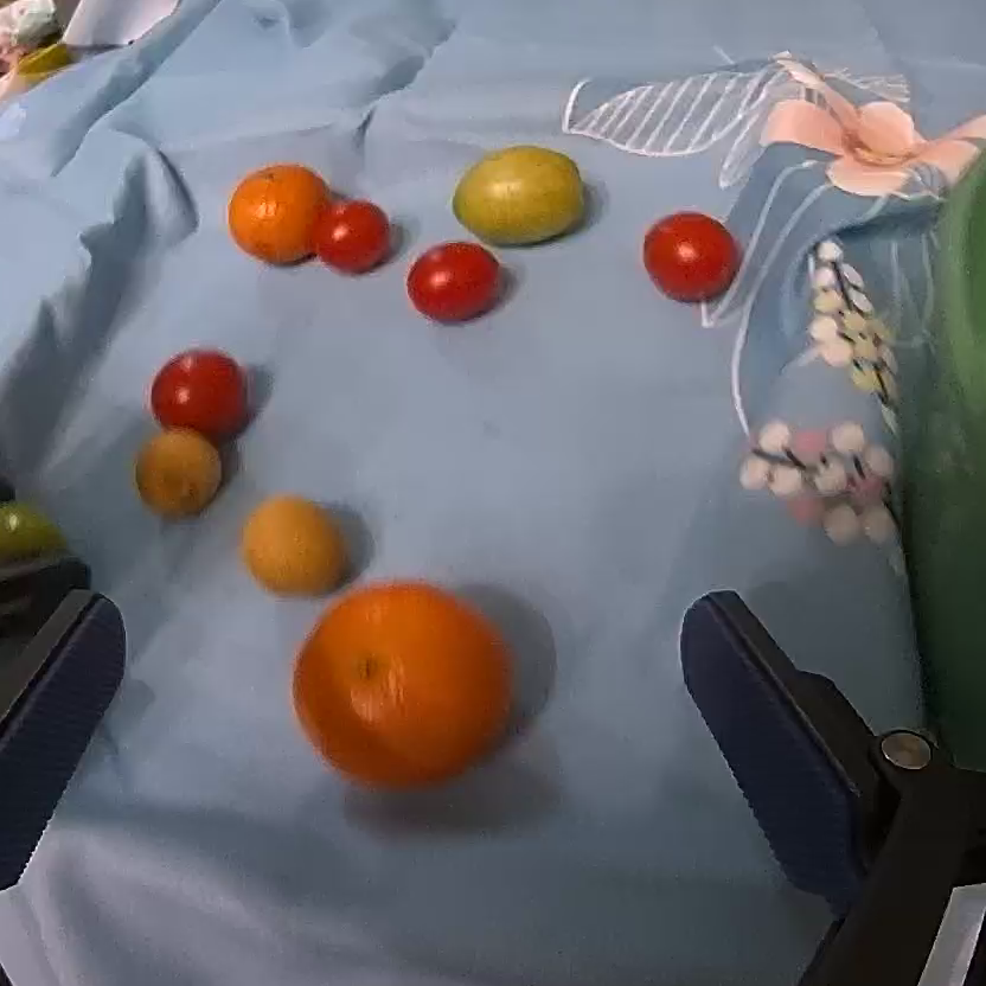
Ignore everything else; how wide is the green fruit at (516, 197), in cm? approx. 4.5 cm
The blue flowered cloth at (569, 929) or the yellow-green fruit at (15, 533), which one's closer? the blue flowered cloth
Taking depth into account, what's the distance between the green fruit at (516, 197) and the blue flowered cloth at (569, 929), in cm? approx. 21.1 cm
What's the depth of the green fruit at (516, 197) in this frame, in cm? approx. 23.8 cm
